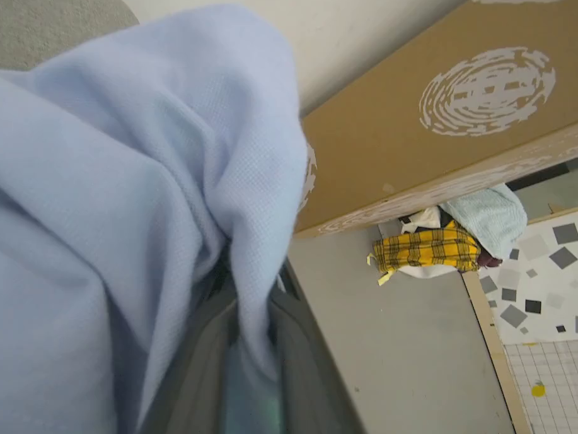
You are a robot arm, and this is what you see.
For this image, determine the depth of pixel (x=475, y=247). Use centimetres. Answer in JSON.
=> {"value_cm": 108.5}
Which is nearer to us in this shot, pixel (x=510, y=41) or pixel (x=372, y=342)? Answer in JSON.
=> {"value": "pixel (x=510, y=41)"}
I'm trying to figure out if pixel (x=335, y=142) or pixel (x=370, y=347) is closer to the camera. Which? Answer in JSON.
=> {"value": "pixel (x=335, y=142)"}
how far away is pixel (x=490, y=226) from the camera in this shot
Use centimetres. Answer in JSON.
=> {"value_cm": 106.1}
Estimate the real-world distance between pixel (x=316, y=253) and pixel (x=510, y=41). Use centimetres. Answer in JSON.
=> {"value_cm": 63.7}
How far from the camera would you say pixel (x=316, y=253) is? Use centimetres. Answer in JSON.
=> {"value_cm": 93.5}
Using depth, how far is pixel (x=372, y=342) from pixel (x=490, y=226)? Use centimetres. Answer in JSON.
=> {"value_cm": 53.4}
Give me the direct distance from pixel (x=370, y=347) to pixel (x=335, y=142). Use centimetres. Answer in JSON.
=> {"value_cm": 62.7}
